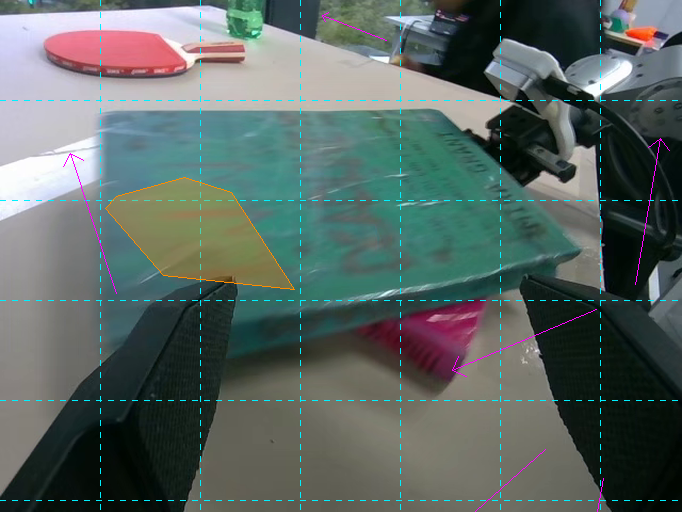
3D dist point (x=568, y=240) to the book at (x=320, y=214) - 5.5 inches
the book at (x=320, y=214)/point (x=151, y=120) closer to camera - the book at (x=320, y=214)
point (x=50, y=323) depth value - 7.5 inches
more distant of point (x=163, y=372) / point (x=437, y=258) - point (x=437, y=258)
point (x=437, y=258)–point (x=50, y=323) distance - 7.2 inches
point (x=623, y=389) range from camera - 2.6 inches
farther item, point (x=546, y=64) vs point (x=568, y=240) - point (x=546, y=64)
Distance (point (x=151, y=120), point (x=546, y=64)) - 10.4 inches
